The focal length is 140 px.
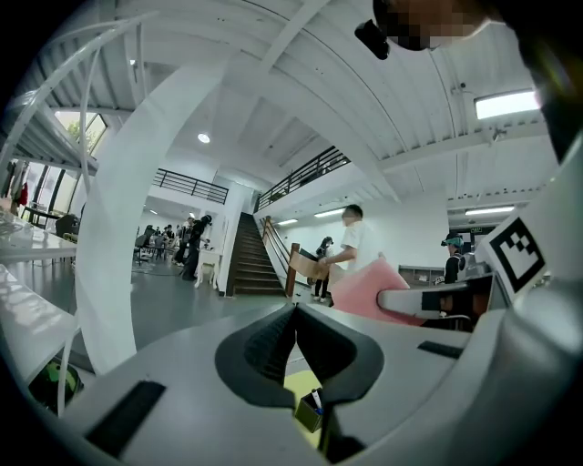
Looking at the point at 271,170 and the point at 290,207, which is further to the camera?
the point at 271,170

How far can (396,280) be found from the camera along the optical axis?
0.151 m

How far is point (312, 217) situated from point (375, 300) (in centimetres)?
448.0

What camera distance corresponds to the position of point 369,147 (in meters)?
1.646

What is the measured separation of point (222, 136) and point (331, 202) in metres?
5.077

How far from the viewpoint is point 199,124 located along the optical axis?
3.690 meters

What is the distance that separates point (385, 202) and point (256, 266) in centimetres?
348.4

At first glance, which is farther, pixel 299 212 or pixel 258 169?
pixel 258 169

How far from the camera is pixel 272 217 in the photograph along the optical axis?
513.2 cm

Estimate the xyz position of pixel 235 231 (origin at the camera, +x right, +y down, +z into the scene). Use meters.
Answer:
(-1.083, -0.062, 2.447)

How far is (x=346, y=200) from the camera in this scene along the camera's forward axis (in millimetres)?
3373

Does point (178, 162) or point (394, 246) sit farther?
point (178, 162)

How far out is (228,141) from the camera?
16.021 ft

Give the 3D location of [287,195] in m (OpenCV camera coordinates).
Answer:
(-0.187, -1.160, 3.922)

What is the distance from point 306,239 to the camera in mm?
4514

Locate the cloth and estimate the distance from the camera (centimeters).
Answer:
(368,290), 16.5 centimeters

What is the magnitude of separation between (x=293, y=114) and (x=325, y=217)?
3.203m

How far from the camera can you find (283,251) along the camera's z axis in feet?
12.443
